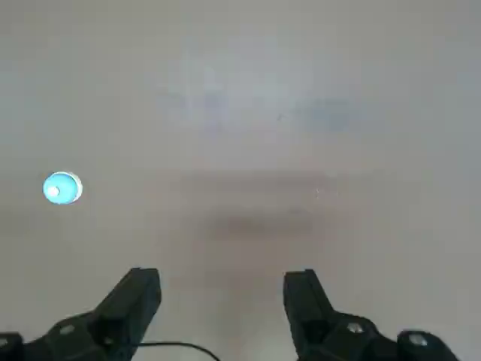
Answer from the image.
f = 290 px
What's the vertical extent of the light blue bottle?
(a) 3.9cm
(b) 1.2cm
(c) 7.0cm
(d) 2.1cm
a
